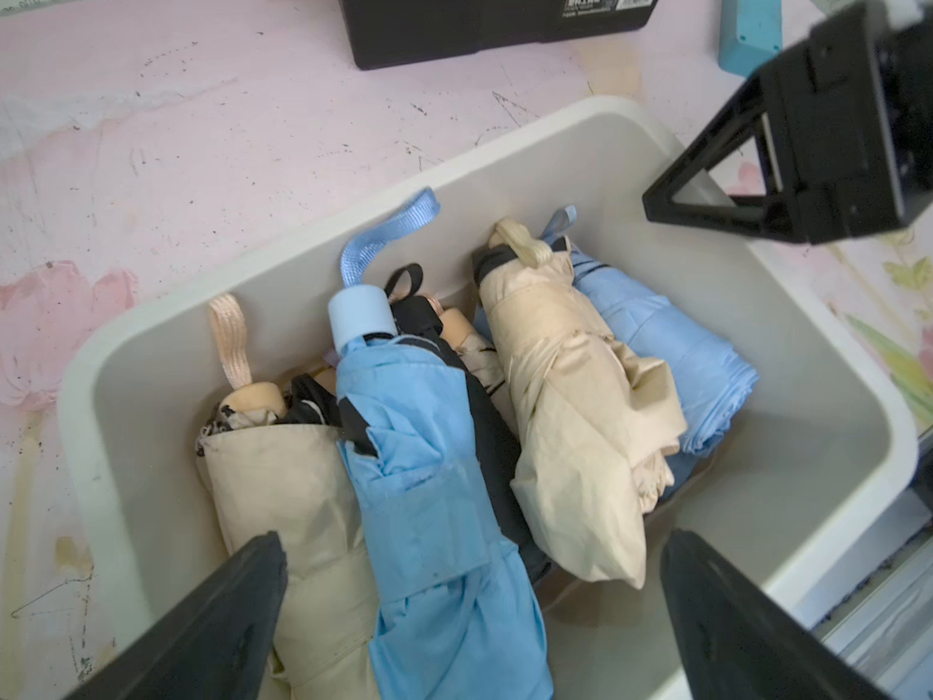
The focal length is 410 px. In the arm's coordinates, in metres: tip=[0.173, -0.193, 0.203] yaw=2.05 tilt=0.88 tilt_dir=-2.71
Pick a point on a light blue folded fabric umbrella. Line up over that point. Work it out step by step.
Light blue folded fabric umbrella: at (416, 476)
Where the gripper would land: (466, 543)
Gap right in the picture ≈ -0.018 m
Gap up in the picture ≈ 0.021 m
Picture right, in the arm's axes = (cos(yaw), sin(yaw)) = (cos(2.05), sin(2.05)) = (-0.461, 0.887)
Picture up, in the arm's axes = (-sin(yaw), cos(yaw)) = (-0.887, -0.461)
Move = gap right × picture right + gap up × picture up = -0.018 × (-0.461, 0.887) + 0.021 × (-0.887, -0.461) = (-0.010, -0.026) m
Goal = tip + move = (0.173, -0.193) + (-0.010, -0.026) = (0.163, -0.219) m
Distance to move = √((-0.010)² + (-0.026)²) = 0.028 m
Lined up before moving (within 0.02 m)? 0.028 ≥ 0.02, so no
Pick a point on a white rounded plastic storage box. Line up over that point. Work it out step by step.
White rounded plastic storage box: at (107, 375)
Where the gripper would land: (466, 543)
Gap right in the picture ≈ -0.138 m
Gap up in the picture ≈ 0.056 m
Picture right, in the arm's axes = (cos(yaw), sin(yaw)) = (cos(2.05), sin(2.05)) = (-0.461, 0.887)
Picture up, in the arm's axes = (-sin(yaw), cos(yaw)) = (-0.887, -0.461)
Move = gap right × picture right + gap up × picture up = -0.138 × (-0.461, 0.887) + 0.056 × (-0.887, -0.461) = (0.014, -0.148) m
Goal = tip + move = (0.173, -0.193) + (0.014, -0.148) = (0.187, -0.341) m
Distance to move = √(0.014² + (-0.148)²) = 0.149 m
Lined up before moving (within 0.02 m)? 0.149 ≥ 0.02, so no
